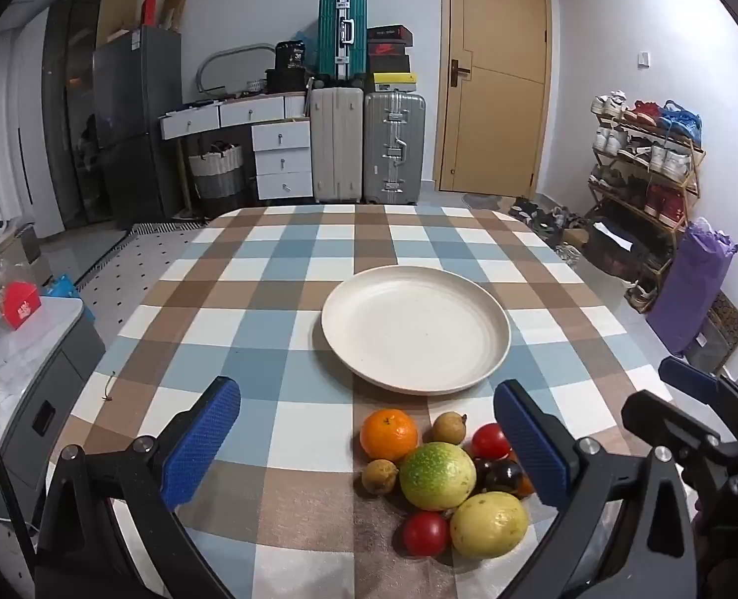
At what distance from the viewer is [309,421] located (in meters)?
0.240

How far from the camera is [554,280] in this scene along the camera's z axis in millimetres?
434

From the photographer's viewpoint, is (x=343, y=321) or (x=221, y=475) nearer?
(x=221, y=475)

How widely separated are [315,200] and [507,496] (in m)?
1.863

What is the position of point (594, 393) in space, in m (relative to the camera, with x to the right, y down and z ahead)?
(0.244, 0.104, 0.252)

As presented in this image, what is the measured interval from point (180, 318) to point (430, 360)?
302mm

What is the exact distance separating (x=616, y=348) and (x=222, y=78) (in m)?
2.478

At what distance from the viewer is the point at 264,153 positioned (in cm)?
159.2

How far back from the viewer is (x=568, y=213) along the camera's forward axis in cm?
172.5

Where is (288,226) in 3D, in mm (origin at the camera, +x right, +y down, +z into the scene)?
(-155, -141, 563)

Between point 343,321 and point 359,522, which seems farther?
point 343,321

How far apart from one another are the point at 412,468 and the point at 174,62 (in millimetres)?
2571

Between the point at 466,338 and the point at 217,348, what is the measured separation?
271 millimetres

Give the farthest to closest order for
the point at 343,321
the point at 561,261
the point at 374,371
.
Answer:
the point at 561,261 → the point at 343,321 → the point at 374,371

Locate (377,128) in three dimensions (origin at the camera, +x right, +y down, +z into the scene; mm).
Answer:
(48, -968, 1542)

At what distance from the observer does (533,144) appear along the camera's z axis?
2.080 m

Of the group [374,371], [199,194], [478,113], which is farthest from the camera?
[478,113]

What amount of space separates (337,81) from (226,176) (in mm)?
883

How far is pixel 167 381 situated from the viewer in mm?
255

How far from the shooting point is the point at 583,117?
5.108ft

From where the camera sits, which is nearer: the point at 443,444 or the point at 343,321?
the point at 443,444

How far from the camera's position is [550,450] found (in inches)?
2.47

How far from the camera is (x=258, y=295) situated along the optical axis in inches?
15.01
